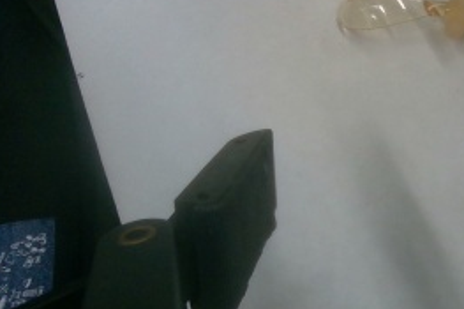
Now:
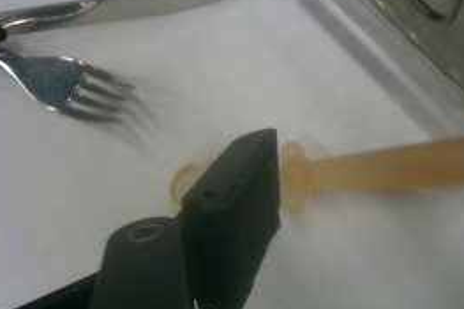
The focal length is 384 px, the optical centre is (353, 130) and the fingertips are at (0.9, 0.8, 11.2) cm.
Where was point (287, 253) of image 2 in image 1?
[430, 78]
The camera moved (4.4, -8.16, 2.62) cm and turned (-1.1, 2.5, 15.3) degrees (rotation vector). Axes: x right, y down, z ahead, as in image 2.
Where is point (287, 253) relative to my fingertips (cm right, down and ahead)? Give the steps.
In image 1: (430, 78)
Lens distortion: small
With the camera's turn undone = (430, 78) rotated by (1.1, -2.5, -15.3) degrees = (396, 55)
Disparity in y = 55 − 253 = -198 px
Pixels from centre = 55 − 130 = -75 px
Depth = (focal length × move down − pixels from centre × move ahead) ÷ disparity = (384 × (-8.16) − (-75) × 2.62) ÷ (-198) = (-3133.44 − (-196.5)) ÷ (-198) = -2936.94 ÷ (-198) = 14.8 cm
Right of the camera = (x − centre x) × depth ÷ focal length = (287 − 353) × 14.8 ÷ 384 = -2.5 cm
Down from the camera = (y − centre y) × depth ÷ focal length = (253 − 130) × 14.8 ÷ 384 = 4.7 cm
From the fingertips = (right, down, depth) − fingertips = (-2.5, 4.7, 14.8) − (0.9, 0.8, 11.2) = (-3.4, 3.9, 3.6) cm
Between the fingers? no
